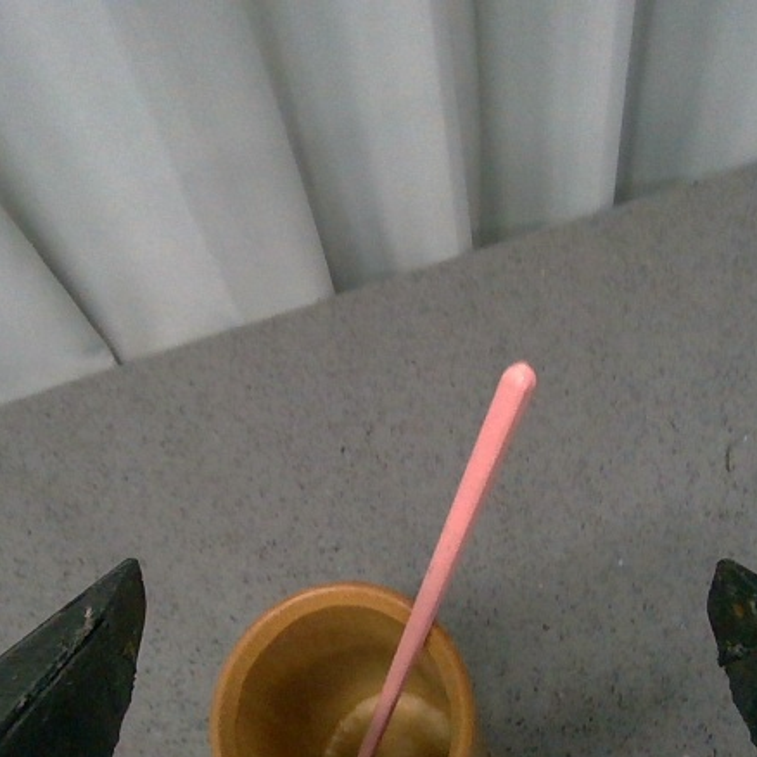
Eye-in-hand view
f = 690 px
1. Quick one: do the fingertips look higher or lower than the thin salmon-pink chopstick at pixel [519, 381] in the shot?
Lower
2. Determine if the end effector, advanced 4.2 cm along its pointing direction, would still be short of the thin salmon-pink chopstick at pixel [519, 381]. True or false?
True
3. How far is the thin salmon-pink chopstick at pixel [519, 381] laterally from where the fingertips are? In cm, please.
3.0 cm right
